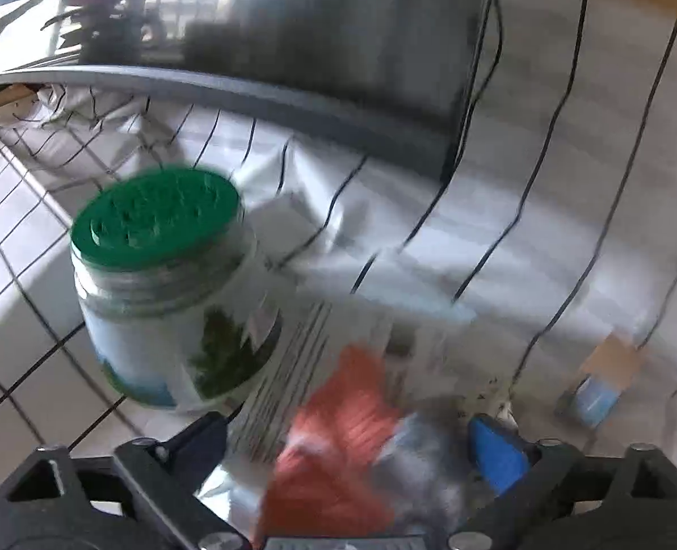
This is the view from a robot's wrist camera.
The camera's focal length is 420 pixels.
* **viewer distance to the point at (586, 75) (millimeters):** 189
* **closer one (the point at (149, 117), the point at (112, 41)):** point at (112, 41)
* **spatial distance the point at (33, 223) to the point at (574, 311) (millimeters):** 299
